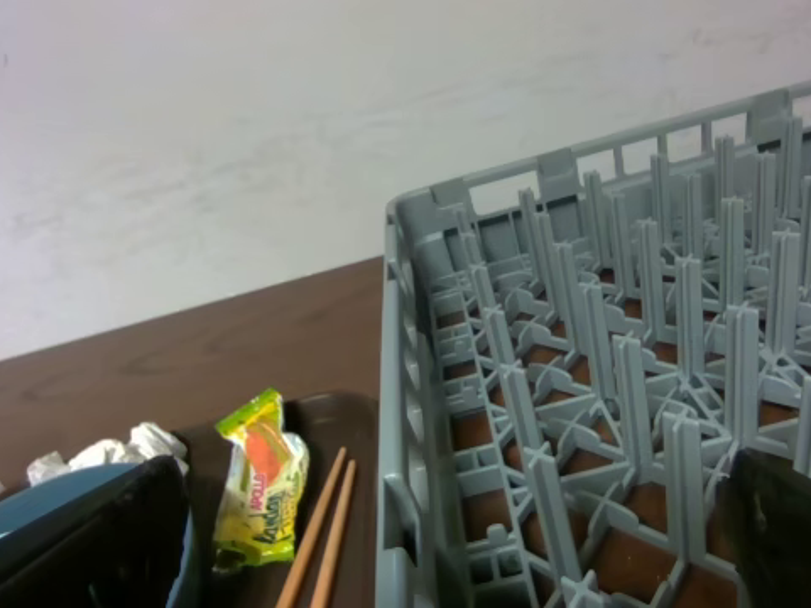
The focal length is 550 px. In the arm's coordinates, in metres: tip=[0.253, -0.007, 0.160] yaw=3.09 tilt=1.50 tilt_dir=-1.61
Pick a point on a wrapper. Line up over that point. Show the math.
Wrapper: at (259, 492)
Going straight down, the gripper lands: below the picture
Error right in the picture: about -0.164 m
Error up in the picture: about 0.175 m
Picture right, in the arm's axes = (cos(yaw), sin(yaw)) = (cos(3.09), sin(3.09)) = (-0.999, 0.052)
Picture up, in the arm's axes = (-sin(yaw), cos(yaw)) = (-0.052, -0.999)
Move = error right * picture right + error up * picture up = -0.164 * (-0.999, 0.052) + 0.175 * (-0.052, -0.999) = (0.155, -0.183) m
Goal = tip + move = (0.253, -0.007) + (0.155, -0.183) = (0.408, -0.190) m
Distance to move = sqrt(0.155^2 + (-0.183)^2) = 0.240 m
Already lined up (within 0.02 m)? 0.240 >= 0.02, so no
